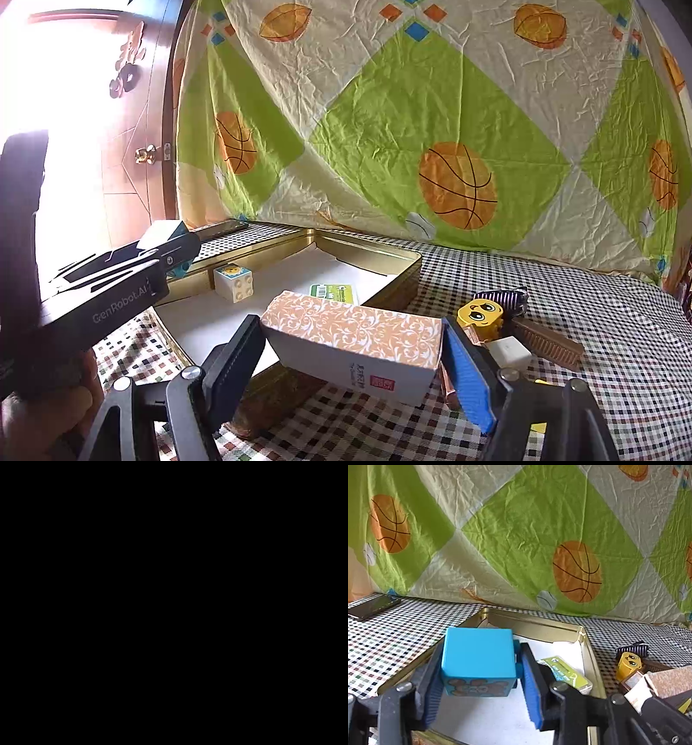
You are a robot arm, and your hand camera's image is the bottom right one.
From the camera, the phone at <372, 607> is more distant than the point at <608, 688> by 4.1 inches.
With the point at <514, 654> set to zero depth, the gold tin tray at <531, 624> sits at 10.7 inches.
For the point at <461, 648> versus the point at <446, 470>, closer to the camera is the point at <461, 648>.
